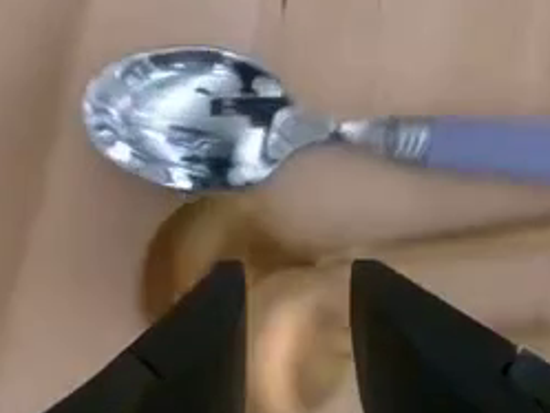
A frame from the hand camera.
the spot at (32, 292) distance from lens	16.9 centimeters
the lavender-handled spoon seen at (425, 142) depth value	17.8 centimeters
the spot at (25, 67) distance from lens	16.5 centimeters
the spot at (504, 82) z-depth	18.6 centimeters
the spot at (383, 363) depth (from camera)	9.2 centimeters
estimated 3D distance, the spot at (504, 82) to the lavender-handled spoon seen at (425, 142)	2.9 centimeters
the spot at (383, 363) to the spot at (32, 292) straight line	10.5 centimeters
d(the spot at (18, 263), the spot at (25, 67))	4.7 centimeters
